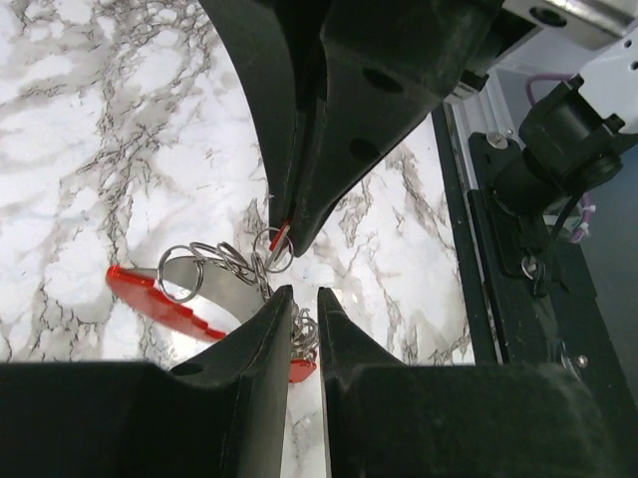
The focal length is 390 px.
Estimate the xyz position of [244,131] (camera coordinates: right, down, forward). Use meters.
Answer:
(-0.081, -0.117, 0.408)

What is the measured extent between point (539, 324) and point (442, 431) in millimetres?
411

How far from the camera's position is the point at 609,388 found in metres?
0.360

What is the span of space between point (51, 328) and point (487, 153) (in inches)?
18.79

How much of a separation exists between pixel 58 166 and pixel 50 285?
113 millimetres

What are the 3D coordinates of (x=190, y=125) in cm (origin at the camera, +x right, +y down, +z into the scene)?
(-13.3, -11.9, 39.4)

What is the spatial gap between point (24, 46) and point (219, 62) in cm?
19.2

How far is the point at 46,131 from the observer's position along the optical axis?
0.350 metres

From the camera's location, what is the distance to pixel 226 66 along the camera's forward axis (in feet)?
1.474

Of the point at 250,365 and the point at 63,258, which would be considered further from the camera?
the point at 63,258

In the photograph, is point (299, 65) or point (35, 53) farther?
point (35, 53)

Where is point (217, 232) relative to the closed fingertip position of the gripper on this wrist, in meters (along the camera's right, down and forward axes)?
(-0.085, -0.029, 0.194)

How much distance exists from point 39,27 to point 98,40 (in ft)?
0.185

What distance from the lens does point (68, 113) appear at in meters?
0.365

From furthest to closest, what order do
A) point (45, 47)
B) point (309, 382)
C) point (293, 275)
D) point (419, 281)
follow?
point (45, 47), point (419, 281), point (293, 275), point (309, 382)

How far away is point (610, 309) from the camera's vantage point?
1.347 ft

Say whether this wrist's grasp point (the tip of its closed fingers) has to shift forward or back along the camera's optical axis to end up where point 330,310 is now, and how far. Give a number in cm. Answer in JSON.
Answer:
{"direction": "back", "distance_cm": 3.6}

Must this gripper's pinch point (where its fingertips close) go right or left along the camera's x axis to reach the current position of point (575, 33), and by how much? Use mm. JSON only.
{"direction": "right", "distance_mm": 46}

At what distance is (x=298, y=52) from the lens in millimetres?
74

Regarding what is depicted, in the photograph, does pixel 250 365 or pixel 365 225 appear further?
pixel 365 225

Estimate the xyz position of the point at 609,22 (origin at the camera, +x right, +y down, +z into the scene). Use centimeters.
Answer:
(4.1, -3.2, 5.5)

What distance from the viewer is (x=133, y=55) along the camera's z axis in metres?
0.422

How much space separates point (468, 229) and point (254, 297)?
321 millimetres

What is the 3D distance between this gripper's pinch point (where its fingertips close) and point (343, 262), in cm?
21.2

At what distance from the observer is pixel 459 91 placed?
112 millimetres

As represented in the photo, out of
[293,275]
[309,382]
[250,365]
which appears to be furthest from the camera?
[293,275]

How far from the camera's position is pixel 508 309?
38.2 cm
